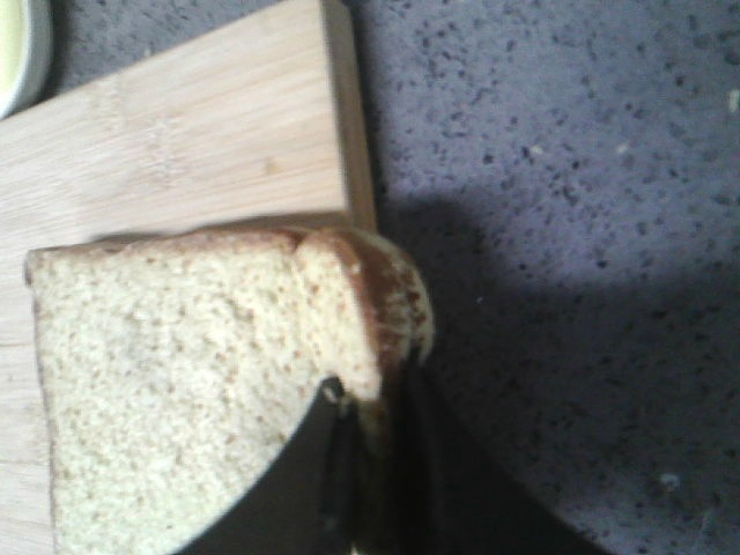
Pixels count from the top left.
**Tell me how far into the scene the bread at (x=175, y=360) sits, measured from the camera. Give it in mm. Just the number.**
142

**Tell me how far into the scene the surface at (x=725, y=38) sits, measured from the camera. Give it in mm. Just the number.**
119

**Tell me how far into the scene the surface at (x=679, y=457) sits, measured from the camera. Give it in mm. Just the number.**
124

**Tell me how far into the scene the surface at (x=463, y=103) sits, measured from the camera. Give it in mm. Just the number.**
145

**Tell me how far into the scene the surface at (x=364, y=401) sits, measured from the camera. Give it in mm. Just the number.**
103

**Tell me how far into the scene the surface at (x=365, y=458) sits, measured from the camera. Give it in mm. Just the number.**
101

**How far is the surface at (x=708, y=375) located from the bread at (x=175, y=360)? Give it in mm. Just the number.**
121

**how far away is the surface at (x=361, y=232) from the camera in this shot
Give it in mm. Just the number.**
119

